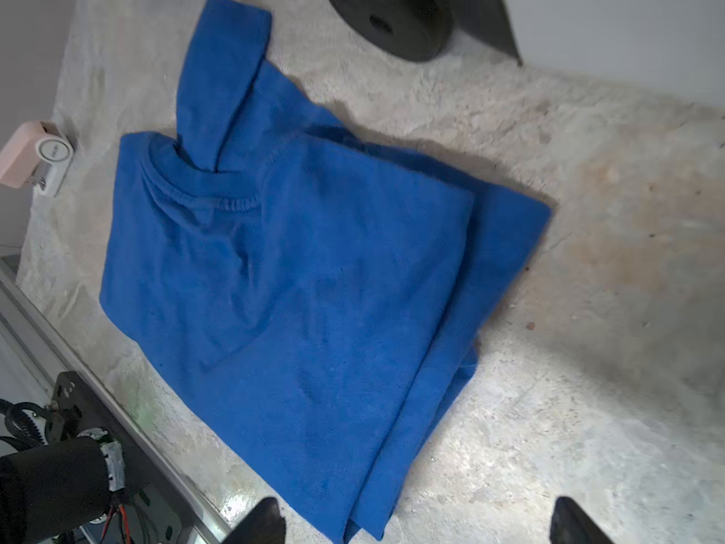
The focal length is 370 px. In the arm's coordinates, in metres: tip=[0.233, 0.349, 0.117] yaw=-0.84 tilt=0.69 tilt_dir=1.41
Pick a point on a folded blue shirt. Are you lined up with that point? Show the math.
Folded blue shirt: pixel (298, 269)
Spot straight below the gripper: (498, 423)
Error right in the image ≈ -0.105 m
Error up in the image ≈ 0.075 m
Image right, in the arm's axes = (cos(yaw), sin(yaw)) = (cos(-0.84), sin(-0.84)) = (0.667, -0.745)
Image up, in the arm's axes = (-sin(yaw), cos(yaw)) = (0.745, 0.667)
Move = error right × image right + error up × image up = -0.105 × (0.667, -0.745) + 0.075 × (0.745, 0.667) = (-0.014, 0.128) m
Target = tip + move = (0.233, 0.349) + (-0.014, 0.128) = (0.219, 0.477) m
Length of the move = √((-0.014)² + 0.128²) = 0.129 m
Lined up (within 0.02 m)? 0.129 ≥ 0.02, so no
